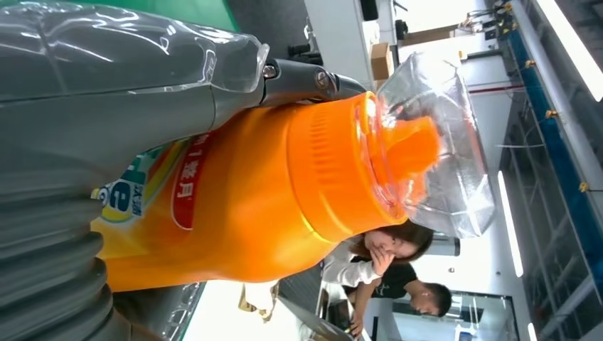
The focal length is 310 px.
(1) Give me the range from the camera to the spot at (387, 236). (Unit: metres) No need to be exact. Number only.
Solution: 1.09
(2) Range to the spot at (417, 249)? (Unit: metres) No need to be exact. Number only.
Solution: 1.09
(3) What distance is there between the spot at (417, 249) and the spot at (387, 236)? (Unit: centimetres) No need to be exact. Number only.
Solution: 12
